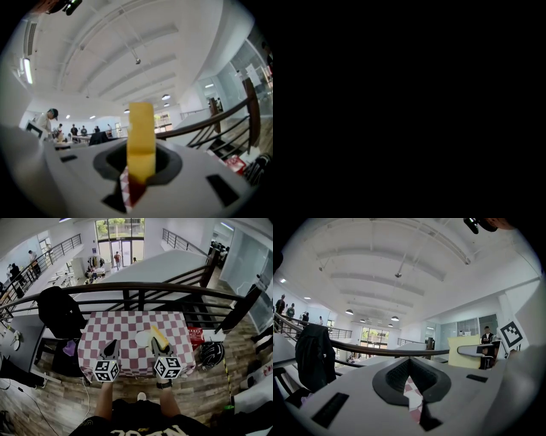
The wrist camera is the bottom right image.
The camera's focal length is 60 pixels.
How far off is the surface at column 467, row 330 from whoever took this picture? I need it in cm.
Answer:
around 252.8 cm
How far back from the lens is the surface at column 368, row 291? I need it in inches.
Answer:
around 128.2 in
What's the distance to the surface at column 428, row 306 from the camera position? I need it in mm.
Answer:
around 2837 mm
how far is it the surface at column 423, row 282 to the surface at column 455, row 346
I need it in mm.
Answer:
around 3209 mm
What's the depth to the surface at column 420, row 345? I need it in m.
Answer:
around 2.343 m
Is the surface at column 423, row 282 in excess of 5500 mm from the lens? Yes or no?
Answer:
no
